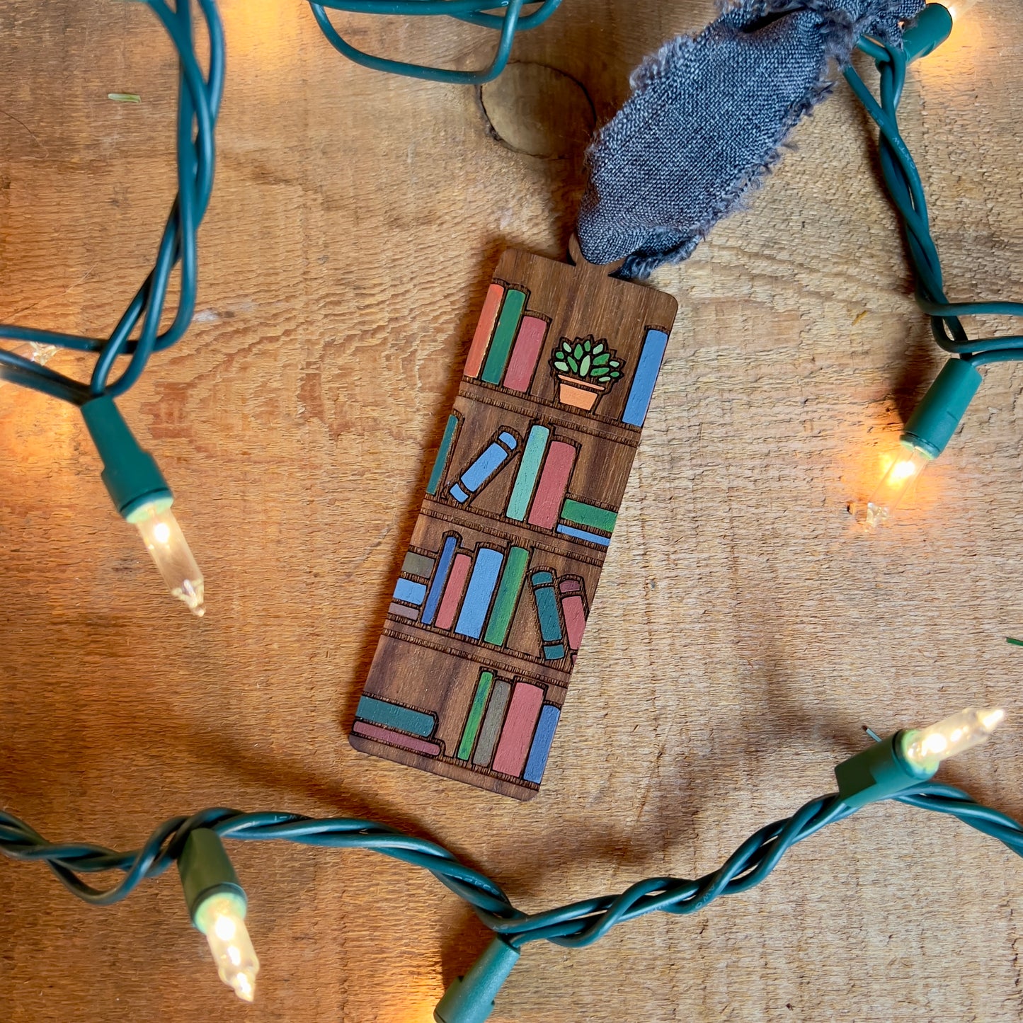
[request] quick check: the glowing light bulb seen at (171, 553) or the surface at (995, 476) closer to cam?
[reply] The glowing light bulb seen at (171, 553).
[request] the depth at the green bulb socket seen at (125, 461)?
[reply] 24.8 cm.
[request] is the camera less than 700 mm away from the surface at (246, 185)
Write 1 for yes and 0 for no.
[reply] 1
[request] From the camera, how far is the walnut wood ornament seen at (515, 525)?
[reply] 31.4 cm.
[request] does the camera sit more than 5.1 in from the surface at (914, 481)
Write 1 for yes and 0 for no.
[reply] 1
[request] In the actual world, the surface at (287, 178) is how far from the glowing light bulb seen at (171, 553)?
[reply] 10.0 cm.
